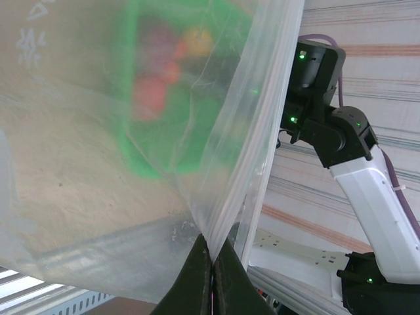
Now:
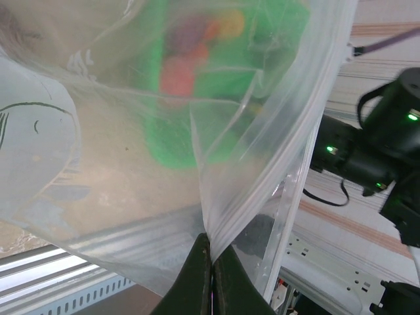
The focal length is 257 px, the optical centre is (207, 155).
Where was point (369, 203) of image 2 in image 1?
[319, 203]
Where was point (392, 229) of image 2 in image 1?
[338, 224]
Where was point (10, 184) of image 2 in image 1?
out of view
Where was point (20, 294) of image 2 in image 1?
out of view
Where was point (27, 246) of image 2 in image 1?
out of view
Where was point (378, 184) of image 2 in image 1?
moved
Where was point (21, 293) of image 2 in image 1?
out of view
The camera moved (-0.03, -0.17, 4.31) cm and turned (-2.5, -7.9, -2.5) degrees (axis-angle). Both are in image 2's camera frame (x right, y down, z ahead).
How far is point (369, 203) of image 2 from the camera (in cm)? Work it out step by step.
In image 1: (319, 203)
Lens distortion: small
Without the rotation = (319, 203) rotated by (2.5, 7.9, 2.5) degrees = (361, 200)
Shift in x = 361 - 369 = -8 px, too small to triangulate
Depth by eye ~ 69.0 cm
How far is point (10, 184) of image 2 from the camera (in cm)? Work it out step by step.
In image 1: out of view, so can't triangulate
Depth by eye ~ 28.7 cm
